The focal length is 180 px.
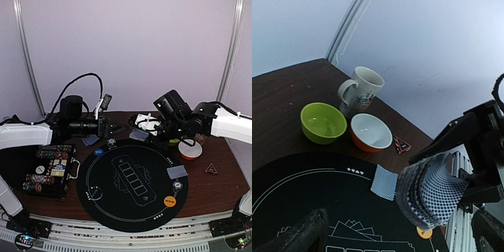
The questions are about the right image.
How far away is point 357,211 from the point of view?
32.8 cm

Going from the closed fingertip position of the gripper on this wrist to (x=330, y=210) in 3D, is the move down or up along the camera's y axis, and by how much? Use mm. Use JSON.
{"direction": "down", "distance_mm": 103}

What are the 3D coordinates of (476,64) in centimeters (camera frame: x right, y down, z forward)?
(36.0, -23.5, 55.9)

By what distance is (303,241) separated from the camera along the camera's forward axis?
6.8 cm

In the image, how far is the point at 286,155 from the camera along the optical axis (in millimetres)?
340

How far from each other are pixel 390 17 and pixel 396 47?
0.129 meters

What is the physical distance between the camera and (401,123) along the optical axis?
66.1 cm

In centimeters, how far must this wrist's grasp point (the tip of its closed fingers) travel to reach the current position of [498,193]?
11.0

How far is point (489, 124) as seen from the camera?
14.8cm

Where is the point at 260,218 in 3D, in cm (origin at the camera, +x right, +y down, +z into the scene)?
(-20.2, 14.9, 22.5)

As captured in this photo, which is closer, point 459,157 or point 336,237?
point 336,237

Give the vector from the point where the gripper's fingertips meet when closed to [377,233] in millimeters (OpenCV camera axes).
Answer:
(-17, 159, 219)

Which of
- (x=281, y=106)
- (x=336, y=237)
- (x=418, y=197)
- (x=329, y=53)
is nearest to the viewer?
(x=418, y=197)

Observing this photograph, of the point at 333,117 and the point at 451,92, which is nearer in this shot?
the point at 333,117

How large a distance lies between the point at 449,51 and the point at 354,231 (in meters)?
0.639

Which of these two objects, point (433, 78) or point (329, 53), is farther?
point (329, 53)

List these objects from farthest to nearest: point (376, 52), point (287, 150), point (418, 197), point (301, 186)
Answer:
1. point (376, 52)
2. point (287, 150)
3. point (301, 186)
4. point (418, 197)

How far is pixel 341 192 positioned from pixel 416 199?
0.856 feet

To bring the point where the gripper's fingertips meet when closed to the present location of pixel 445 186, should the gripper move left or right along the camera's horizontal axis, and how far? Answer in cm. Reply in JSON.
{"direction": "right", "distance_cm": 4.6}

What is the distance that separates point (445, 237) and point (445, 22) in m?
0.697

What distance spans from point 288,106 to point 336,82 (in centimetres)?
24.1

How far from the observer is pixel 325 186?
0.336m

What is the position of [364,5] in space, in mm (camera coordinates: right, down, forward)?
(-72, -503, 628)

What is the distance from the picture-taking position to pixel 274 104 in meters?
0.415

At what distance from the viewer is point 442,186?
135 mm

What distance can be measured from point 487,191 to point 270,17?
0.582m

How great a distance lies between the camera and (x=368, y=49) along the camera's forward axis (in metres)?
0.698
